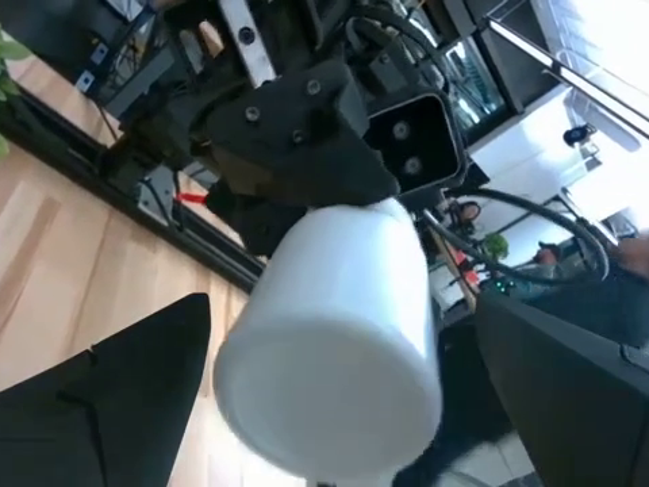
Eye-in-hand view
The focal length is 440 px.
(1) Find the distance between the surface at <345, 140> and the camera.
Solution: Around 12.6 centimetres.
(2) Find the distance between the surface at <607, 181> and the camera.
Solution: Around 418.0 centimetres.
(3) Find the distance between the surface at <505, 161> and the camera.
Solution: Around 475.8 centimetres.
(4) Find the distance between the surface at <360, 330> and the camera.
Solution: Around 6.8 centimetres.
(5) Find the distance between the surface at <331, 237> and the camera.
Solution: Around 9.7 centimetres.
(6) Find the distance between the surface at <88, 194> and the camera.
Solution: Around 50.8 centimetres.
